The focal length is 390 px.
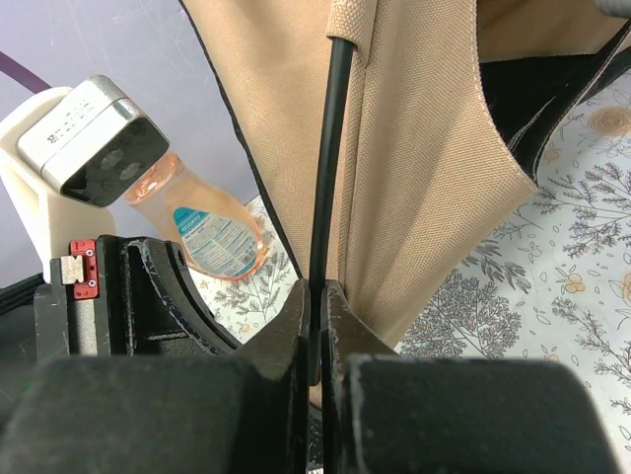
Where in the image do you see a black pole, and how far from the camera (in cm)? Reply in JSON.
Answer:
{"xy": [330, 168], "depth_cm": 11.6}

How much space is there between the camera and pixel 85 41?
38.3cm

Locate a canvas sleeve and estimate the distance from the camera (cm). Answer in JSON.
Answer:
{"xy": [424, 148], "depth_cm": 13.2}

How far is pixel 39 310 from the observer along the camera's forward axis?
12.3 cm

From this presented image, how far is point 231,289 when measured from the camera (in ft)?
1.503

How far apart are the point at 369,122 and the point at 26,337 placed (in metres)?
0.140

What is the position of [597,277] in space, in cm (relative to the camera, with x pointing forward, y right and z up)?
(31.1, 22.7, -3.0)

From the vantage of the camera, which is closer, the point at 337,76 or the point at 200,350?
the point at 337,76

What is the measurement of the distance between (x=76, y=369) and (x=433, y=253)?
0.398 ft

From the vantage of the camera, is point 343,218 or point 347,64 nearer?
point 347,64

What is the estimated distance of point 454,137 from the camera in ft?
0.422

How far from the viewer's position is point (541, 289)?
0.323m

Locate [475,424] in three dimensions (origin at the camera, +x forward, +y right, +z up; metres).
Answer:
(0.030, 0.012, -0.014)

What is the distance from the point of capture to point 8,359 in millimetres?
130

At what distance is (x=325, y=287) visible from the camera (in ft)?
0.430

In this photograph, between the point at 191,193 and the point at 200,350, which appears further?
the point at 191,193

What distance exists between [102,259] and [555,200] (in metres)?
0.377

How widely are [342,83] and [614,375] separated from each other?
0.299 m

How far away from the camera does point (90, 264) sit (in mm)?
128
